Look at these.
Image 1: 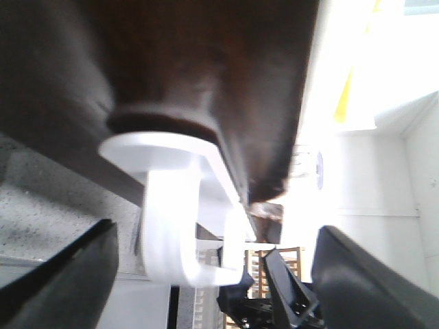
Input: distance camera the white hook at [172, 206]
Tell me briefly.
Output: Estimated at 3.7 in.
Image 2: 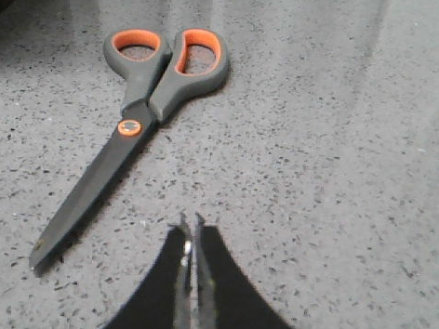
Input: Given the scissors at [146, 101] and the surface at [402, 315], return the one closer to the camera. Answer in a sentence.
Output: The surface at [402, 315] is in front.
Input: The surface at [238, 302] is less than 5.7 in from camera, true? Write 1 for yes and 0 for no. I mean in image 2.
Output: 1
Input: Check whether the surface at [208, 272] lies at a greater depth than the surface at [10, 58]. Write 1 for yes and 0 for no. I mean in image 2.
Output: 0
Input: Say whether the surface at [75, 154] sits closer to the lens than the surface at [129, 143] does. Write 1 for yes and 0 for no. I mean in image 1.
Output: 0
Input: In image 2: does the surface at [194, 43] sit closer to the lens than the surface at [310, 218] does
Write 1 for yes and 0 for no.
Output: 0
